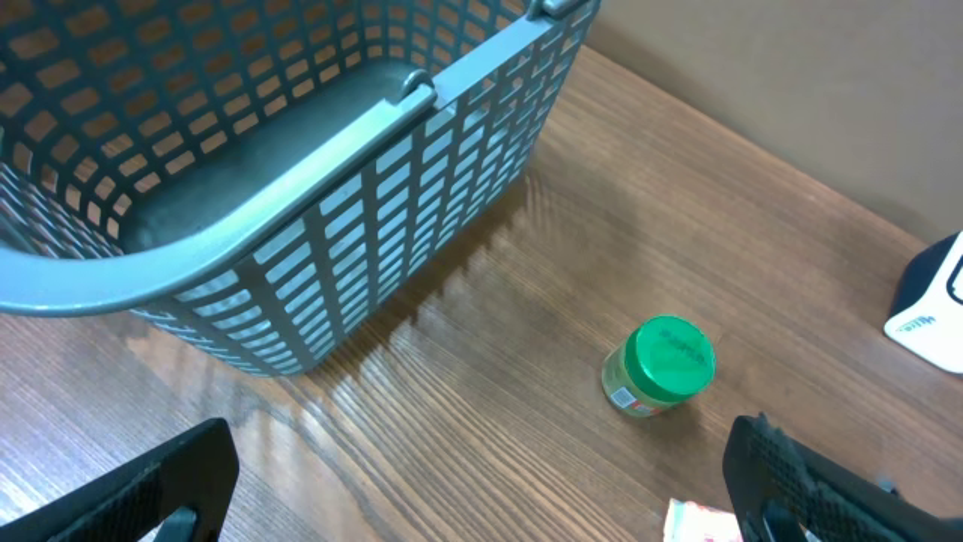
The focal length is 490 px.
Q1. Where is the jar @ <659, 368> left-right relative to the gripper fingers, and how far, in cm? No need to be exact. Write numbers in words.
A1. fourteen centimetres to the right

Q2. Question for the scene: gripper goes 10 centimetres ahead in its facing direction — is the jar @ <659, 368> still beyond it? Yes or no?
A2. yes

